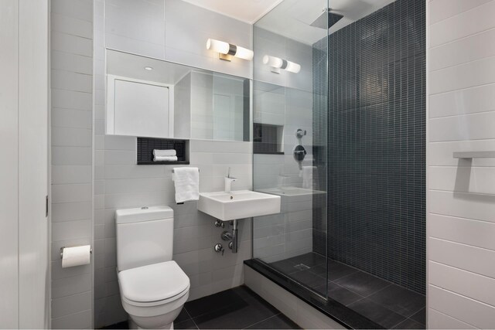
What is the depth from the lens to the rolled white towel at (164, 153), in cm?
213.7
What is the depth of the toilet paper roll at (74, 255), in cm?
138.0
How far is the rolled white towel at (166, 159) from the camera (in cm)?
212.1
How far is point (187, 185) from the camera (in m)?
2.088
